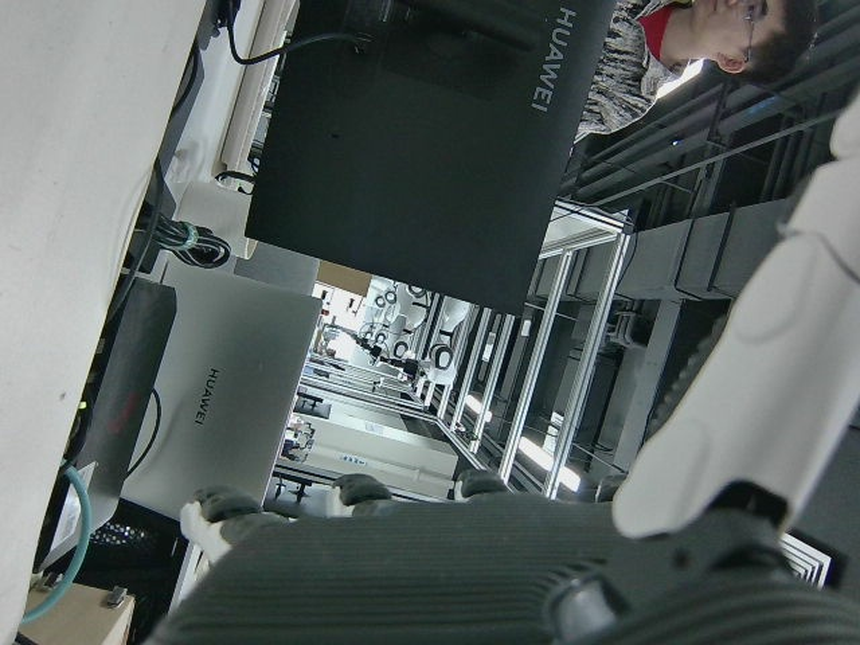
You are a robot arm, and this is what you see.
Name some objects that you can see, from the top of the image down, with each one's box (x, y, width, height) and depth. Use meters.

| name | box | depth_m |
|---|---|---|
| black Huawei monitor | [246, 0, 369, 314] | 0.650 |
| coiled black cable | [153, 214, 78, 55] | 0.592 |
| silver Huawei laptop | [122, 262, 199, 257] | 0.756 |

